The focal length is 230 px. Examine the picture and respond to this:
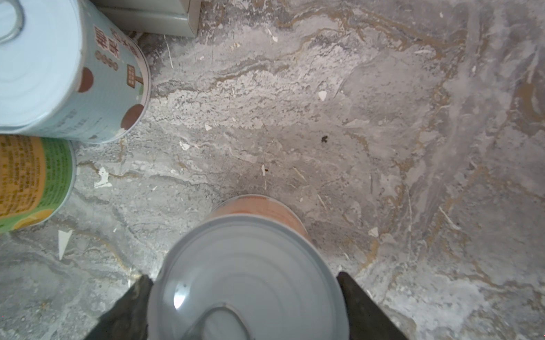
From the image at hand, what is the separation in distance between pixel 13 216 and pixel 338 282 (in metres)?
0.17

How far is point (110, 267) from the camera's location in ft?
0.48

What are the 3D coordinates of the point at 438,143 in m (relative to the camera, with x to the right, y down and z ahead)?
(0.100, -0.016, 0.158)

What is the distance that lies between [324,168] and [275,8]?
0.10 metres

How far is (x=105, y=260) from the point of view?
0.475 feet

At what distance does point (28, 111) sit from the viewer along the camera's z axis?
83 millimetres

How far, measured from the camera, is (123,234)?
145 mm

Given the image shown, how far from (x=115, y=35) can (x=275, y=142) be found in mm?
107

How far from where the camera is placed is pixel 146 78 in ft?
0.45

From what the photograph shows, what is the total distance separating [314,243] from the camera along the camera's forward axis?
6.08 inches

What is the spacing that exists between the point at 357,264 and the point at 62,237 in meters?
0.20

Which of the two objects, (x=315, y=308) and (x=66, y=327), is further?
(x=66, y=327)

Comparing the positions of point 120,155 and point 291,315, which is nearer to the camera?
point 291,315

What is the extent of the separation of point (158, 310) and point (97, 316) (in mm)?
102

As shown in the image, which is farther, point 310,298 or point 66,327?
point 66,327

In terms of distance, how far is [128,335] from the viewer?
0.233 ft

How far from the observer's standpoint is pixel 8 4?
0.08 metres

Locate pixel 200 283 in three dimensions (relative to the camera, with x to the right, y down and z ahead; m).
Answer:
(-0.028, 0.041, 0.088)

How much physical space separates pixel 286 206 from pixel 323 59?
9.2cm

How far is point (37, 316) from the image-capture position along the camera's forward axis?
14.3cm

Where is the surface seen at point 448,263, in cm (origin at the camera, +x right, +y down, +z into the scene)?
(10.5, 5.2, 16.1)
